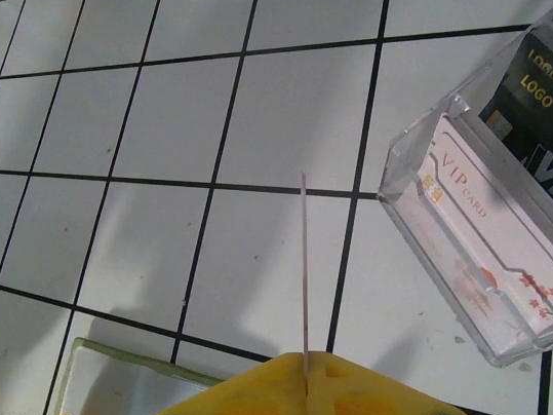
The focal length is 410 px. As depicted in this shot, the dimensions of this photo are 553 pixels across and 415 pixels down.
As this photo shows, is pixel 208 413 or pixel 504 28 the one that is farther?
pixel 504 28

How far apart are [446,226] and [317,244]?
0.076 metres

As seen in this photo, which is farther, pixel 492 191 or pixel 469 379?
pixel 469 379

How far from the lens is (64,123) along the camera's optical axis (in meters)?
0.368

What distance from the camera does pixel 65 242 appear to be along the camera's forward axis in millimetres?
325

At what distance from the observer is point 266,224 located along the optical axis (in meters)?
0.251

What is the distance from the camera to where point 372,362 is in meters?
0.201

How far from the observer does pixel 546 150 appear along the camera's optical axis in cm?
15.1

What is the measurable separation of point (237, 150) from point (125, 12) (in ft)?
0.649

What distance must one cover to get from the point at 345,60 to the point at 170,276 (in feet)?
0.592

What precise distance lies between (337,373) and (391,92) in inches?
7.80

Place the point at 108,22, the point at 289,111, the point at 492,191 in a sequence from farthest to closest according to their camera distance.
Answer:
the point at 108,22 > the point at 289,111 > the point at 492,191

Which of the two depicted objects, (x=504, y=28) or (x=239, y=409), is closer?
(x=239, y=409)

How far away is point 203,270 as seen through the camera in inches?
10.30

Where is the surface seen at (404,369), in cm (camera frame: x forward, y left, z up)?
(19.3, -6.3, -8.0)

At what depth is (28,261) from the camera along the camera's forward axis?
33.9 centimetres

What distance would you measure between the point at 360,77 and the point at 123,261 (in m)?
0.205

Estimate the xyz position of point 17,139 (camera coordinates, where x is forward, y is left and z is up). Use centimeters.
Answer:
(39.3, 24.2, 6.4)

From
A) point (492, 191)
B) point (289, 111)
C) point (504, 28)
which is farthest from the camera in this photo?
point (289, 111)

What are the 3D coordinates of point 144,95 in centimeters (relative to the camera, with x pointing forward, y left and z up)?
(33.3, 10.5, 8.9)

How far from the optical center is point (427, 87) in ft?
0.753

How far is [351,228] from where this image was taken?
0.742ft

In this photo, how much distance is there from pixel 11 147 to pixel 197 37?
214 mm
